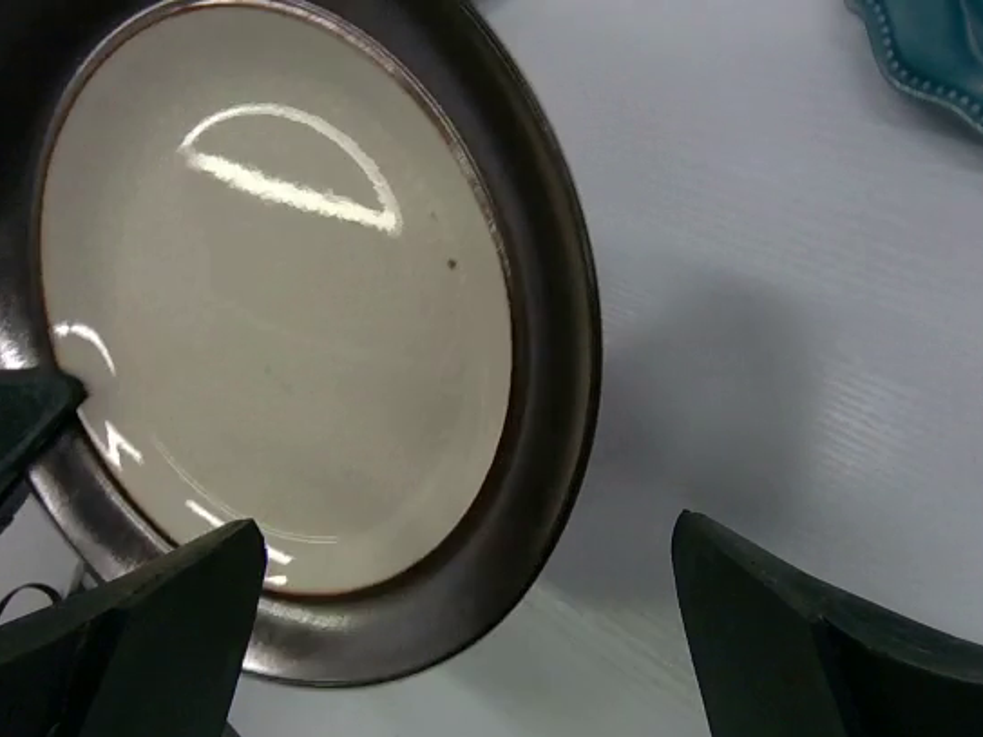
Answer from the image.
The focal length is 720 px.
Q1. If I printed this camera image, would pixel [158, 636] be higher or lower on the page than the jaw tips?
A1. lower

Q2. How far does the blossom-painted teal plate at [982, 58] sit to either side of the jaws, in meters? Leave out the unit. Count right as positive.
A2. 0.168

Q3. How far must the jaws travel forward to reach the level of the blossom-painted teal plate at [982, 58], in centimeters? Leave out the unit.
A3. 16.5

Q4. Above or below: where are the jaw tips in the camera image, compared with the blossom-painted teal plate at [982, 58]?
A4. below

